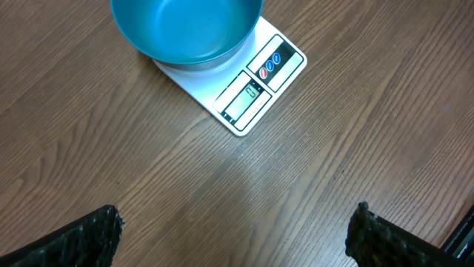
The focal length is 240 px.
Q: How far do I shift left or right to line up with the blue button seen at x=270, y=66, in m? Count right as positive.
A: +0.046
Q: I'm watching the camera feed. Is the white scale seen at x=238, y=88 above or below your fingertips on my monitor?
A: above
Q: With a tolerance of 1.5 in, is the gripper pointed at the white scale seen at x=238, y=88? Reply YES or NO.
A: YES
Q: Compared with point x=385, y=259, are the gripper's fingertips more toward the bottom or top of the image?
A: top
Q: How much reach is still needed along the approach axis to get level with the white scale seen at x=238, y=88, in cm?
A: 25.4
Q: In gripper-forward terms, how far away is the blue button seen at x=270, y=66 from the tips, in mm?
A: 275
